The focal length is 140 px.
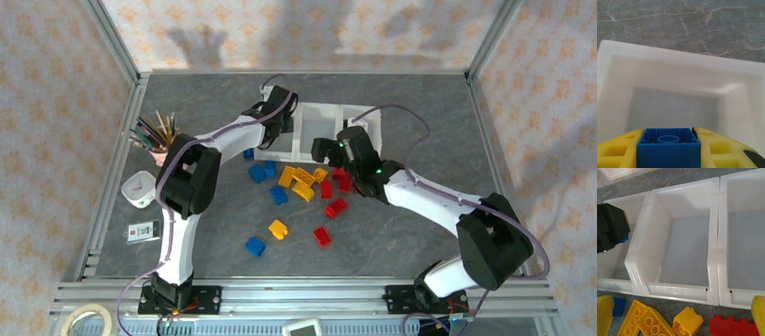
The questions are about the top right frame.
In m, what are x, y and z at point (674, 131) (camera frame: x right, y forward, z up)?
(-0.005, 0.091, -0.031)

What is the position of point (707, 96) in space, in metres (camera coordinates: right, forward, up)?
(0.031, 0.165, -0.014)

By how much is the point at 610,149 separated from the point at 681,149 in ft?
0.113

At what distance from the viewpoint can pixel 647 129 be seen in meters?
0.086

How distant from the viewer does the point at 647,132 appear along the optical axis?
82mm

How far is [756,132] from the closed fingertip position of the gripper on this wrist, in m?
0.058

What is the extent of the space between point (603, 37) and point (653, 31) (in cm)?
6.8

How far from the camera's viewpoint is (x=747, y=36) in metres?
0.204

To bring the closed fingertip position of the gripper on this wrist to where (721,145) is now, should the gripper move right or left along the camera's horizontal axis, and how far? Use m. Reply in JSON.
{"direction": "right", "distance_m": 0.027}

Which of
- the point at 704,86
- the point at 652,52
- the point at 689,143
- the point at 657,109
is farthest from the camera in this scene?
the point at 657,109

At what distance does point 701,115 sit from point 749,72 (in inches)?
3.04

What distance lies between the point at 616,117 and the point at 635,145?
0.185ft

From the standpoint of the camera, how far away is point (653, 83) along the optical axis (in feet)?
0.470

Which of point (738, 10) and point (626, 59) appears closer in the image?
point (626, 59)

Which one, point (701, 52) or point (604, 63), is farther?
point (701, 52)

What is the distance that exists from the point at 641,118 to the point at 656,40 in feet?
0.342

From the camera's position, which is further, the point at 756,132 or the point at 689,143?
the point at 756,132

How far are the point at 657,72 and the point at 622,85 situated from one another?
3.4cm

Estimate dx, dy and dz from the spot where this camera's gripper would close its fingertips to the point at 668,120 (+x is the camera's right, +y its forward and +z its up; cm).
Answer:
(-0.8, 6.2, -0.6)

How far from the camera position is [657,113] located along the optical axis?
155 mm

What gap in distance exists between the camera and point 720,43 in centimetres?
19.4

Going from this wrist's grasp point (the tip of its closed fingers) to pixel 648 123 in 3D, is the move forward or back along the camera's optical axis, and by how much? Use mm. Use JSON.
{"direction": "forward", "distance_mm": 57}

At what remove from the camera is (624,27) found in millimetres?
183

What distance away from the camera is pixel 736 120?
12.8 centimetres

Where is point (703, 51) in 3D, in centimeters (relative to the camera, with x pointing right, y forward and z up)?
(2.9, 18.7, 4.4)

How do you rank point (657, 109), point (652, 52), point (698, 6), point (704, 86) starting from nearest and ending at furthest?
point (652, 52) → point (704, 86) → point (657, 109) → point (698, 6)

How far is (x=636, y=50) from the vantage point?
90 mm
